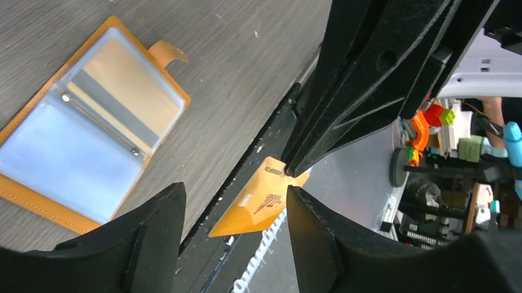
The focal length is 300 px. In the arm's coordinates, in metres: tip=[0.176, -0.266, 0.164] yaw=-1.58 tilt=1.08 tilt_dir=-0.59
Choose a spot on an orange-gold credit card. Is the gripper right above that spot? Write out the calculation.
Orange-gold credit card: pixel (258, 201)
Going straight down, the gripper lands at: (111, 166)
Error right in the picture ≈ 0.023 m
Error up in the picture ≈ -0.011 m
Picture right, in the arm's axes = (cos(yaw), sin(yaw)) = (cos(-1.58), sin(-1.58)) = (-0.009, -1.000)
Picture up, in the arm's axes = (-sin(yaw), cos(yaw)) = (1.000, -0.009)
Move = error right × picture right + error up × picture up = 0.023 × (-0.009, -1.000) + (-0.011) × (1.000, -0.009) = (-0.011, -0.023) m
Goal = tip + move = (0.176, -0.266) + (-0.011, -0.023) = (0.165, -0.289) m
Length of the move = √((-0.011)² + (-0.023)²) = 0.025 m
Lined up (within 0.02 m)? 0.025 ≥ 0.02, so no
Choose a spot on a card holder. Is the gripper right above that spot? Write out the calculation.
Card holder: pixel (77, 142)
Going straight down, the gripper lands at: (111, 166)
Error right in the picture ≈ -0.025 m
Error up in the picture ≈ 0.021 m
Picture right, in the arm's axes = (cos(yaw), sin(yaw)) = (cos(-1.58), sin(-1.58)) = (-0.009, -1.000)
Picture up, in the arm's axes = (-sin(yaw), cos(yaw)) = (1.000, -0.009)
Move = error right × picture right + error up × picture up = -0.025 × (-0.009, -1.000) + 0.021 × (1.000, -0.009) = (0.021, 0.025) m
Goal = tip + move = (0.176, -0.266) + (0.021, 0.025) = (0.197, -0.241) m
Length of the move = √(0.021² + 0.025²) = 0.033 m
Lined up (within 0.02 m)? 0.033 ≥ 0.02, so no
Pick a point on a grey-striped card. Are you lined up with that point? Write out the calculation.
Grey-striped card: pixel (118, 97)
Going straight down, the gripper lands at: (111, 166)
Error right in the picture ≈ 0.006 m
Error up in the picture ≈ 0.058 m
Picture right, in the arm's axes = (cos(yaw), sin(yaw)) = (cos(-1.58), sin(-1.58)) = (-0.009, -1.000)
Picture up, in the arm's axes = (-sin(yaw), cos(yaw)) = (1.000, -0.009)
Move = error right × picture right + error up × picture up = 0.006 × (-0.009, -1.000) + 0.058 × (1.000, -0.009) = (0.058, -0.007) m
Goal = tip + move = (0.176, -0.266) + (0.058, -0.007) = (0.234, -0.273) m
Length of the move = √(0.058² + (-0.007)²) = 0.058 m
Lined up (within 0.02 m)? 0.058 ≥ 0.02, so no
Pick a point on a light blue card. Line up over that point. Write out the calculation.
Light blue card: pixel (59, 165)
Going straight down, the gripper lands at: (111, 166)
Error right in the picture ≈ -0.038 m
Error up in the picture ≈ 0.004 m
Picture right, in the arm's axes = (cos(yaw), sin(yaw)) = (cos(-1.58), sin(-1.58)) = (-0.009, -1.000)
Picture up, in the arm's axes = (-sin(yaw), cos(yaw)) = (1.000, -0.009)
Move = error right × picture right + error up × picture up = -0.038 × (-0.009, -1.000) + 0.004 × (1.000, -0.009) = (0.004, 0.038) m
Goal = tip + move = (0.176, -0.266) + (0.004, 0.038) = (0.180, -0.228) m
Length of the move = √(0.004² + 0.038²) = 0.038 m
Lined up already (within 0.02 m)? 0.038 ≥ 0.02, so no
